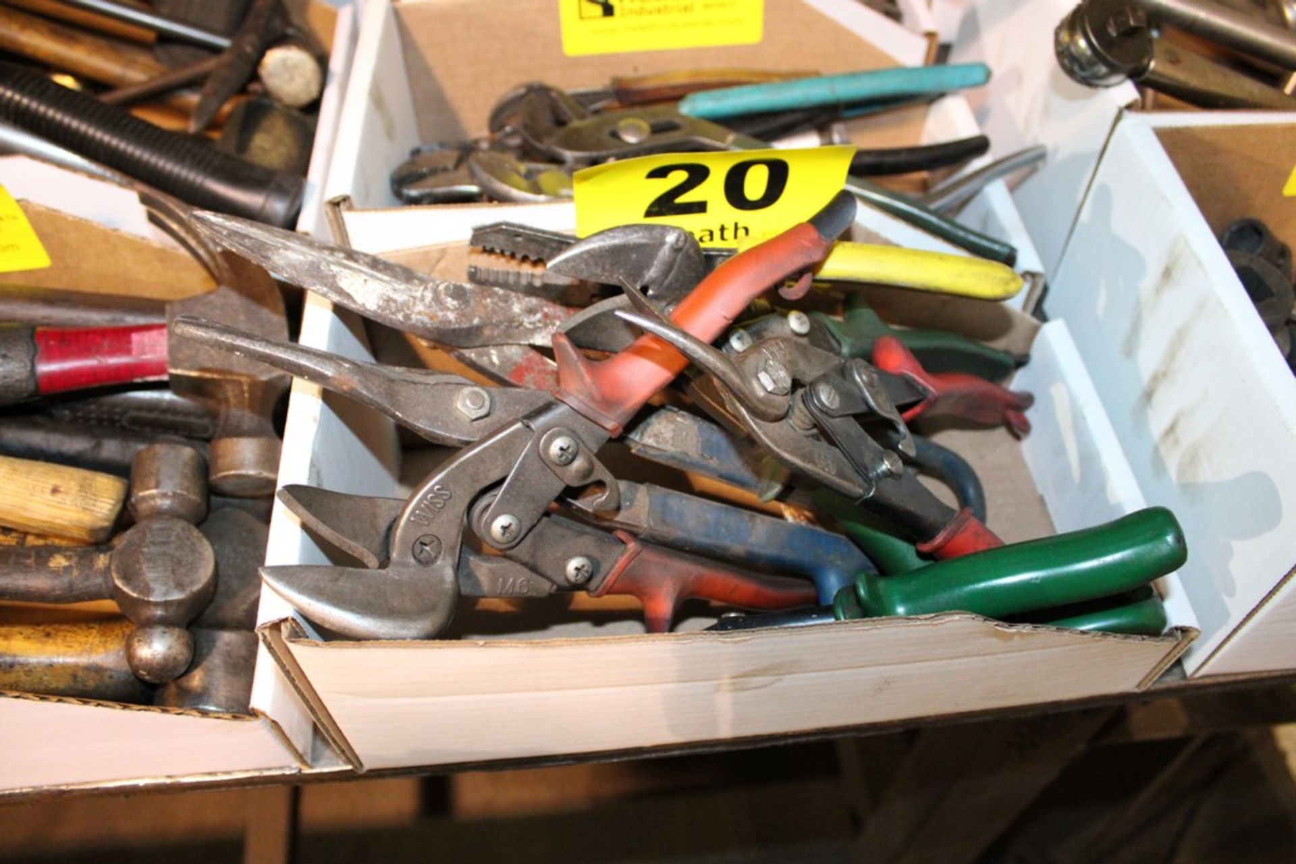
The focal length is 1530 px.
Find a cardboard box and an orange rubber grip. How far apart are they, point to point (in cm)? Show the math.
Cardboard box: pixel (709, 665), depth ≈ 47.5 cm
Orange rubber grip: pixel (694, 316), depth ≈ 48.2 cm
Difference across the image ≈ 10.9 cm
Depth difference = 48.2 - 47.5 = 0.7 cm
Straight-line distance = √(difference across the image² + depth difference²) = √(10.9² + 0.7²) = 10.9 cm
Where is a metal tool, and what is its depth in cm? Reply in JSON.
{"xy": [535, 481], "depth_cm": 47.2}
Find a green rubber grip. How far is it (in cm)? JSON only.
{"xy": [1035, 571], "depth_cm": 49.0}
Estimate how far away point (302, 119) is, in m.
0.65
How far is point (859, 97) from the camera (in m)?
0.65
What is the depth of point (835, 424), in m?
0.50
